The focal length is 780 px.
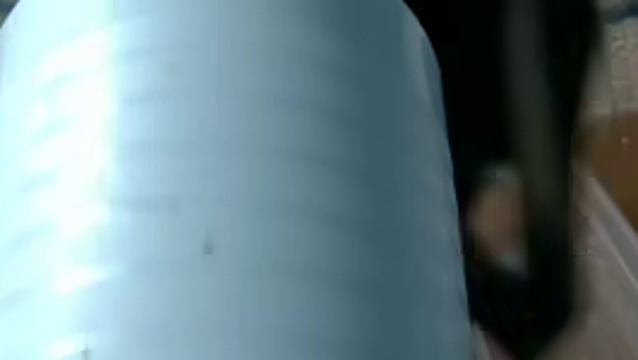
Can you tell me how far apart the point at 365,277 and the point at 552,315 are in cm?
6.0

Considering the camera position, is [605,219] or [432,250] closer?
[432,250]

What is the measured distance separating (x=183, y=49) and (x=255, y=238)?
23 millimetres

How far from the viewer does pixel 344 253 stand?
79 millimetres

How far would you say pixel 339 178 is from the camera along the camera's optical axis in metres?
0.083

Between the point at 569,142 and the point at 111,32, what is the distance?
0.088 metres

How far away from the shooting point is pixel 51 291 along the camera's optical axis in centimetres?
7.4

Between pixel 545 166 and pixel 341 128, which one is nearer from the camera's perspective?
pixel 341 128

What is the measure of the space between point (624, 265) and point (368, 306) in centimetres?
53.7

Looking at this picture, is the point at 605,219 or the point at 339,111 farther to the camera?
the point at 605,219

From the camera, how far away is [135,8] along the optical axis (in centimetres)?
8.6

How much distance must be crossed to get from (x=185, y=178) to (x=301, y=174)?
12 millimetres

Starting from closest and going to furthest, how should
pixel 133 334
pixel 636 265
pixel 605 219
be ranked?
pixel 133 334 → pixel 636 265 → pixel 605 219

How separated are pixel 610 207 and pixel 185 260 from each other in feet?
1.962

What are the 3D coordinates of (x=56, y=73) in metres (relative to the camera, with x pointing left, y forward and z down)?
(0.030, 0.086, -0.012)

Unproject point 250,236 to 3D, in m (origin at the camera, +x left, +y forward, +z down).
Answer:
(0.007, 0.076, 0.006)

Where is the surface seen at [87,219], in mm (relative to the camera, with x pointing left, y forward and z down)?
(23, 76, 4)

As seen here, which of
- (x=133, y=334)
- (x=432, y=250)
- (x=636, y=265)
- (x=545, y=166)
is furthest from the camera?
(x=636, y=265)

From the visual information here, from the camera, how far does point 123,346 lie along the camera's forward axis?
7.0 cm

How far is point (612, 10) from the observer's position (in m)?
0.931

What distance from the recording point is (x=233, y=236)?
0.247 feet

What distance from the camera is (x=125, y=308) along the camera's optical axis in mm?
71

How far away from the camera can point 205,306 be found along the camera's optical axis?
72 mm
